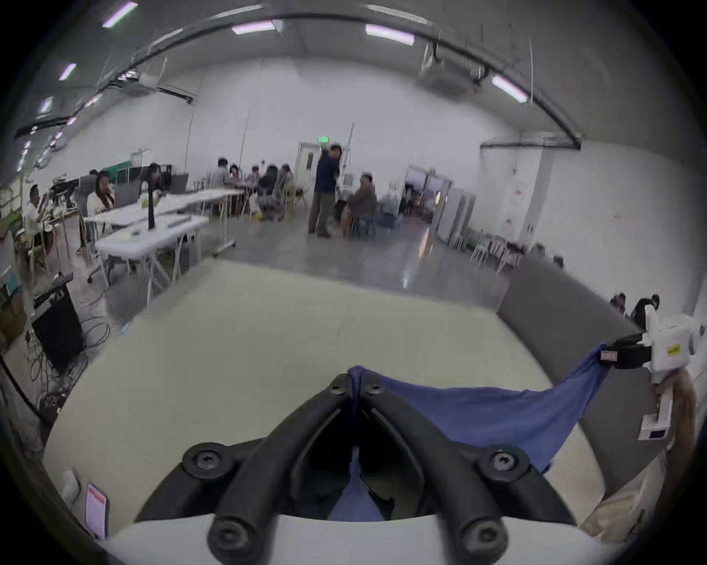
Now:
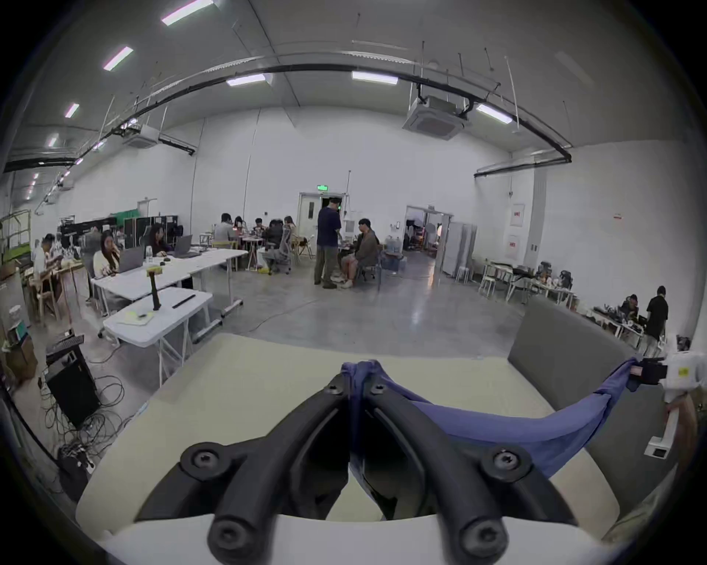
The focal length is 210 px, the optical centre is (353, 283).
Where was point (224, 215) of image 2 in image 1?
[221, 160]
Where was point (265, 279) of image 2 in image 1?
[258, 224]
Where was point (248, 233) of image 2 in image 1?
[244, 179]
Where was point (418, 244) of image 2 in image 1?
[414, 209]
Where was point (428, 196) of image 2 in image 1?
[431, 159]
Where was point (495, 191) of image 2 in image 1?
[499, 165]
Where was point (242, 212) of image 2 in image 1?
[239, 161]
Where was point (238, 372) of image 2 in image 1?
[229, 291]
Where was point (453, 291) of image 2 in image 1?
[446, 256]
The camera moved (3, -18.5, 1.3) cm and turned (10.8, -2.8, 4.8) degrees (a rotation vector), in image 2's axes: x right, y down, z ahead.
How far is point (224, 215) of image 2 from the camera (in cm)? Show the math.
Same point in image 1: (221, 160)
Lens distortion: too large to triangulate
Depth ≈ 383.1 cm
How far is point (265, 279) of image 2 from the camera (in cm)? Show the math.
Same point in image 1: (258, 224)
Lens distortion: too large to triangulate
Depth ≈ 394.7 cm
